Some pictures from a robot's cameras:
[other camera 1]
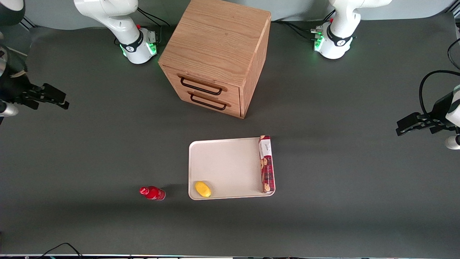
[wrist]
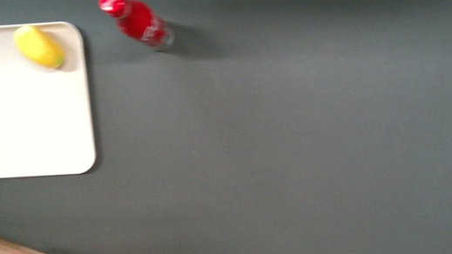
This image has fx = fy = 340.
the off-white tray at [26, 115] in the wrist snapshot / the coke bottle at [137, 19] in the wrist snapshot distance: 318 mm.
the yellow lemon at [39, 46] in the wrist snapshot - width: 51 mm.
